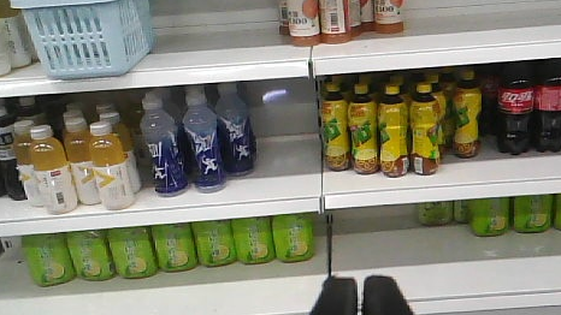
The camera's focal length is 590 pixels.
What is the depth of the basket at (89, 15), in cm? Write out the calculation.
Physical size ~ 24.1 cm
Edges: (25, 21), (149, 10)
Apparent size = sqrt((149 - 25)**2 + (21 - 10)**2) = 124 px
Depth = focal length * physical size / apparent size = 590 * 24.1 / 124 = 114.7 cm
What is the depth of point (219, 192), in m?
1.313
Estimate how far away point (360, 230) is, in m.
1.606
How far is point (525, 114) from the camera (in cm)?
135.9
